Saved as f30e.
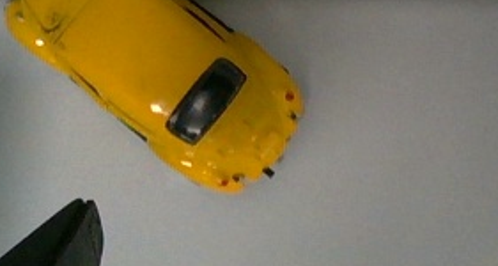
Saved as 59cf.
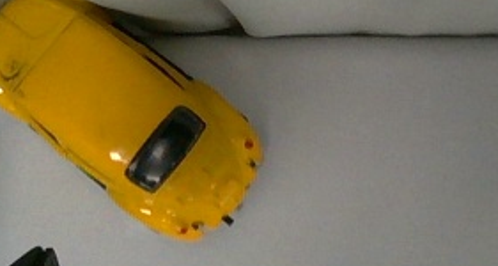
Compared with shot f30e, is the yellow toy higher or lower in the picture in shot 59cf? lower
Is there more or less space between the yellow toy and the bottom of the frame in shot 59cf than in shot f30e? less
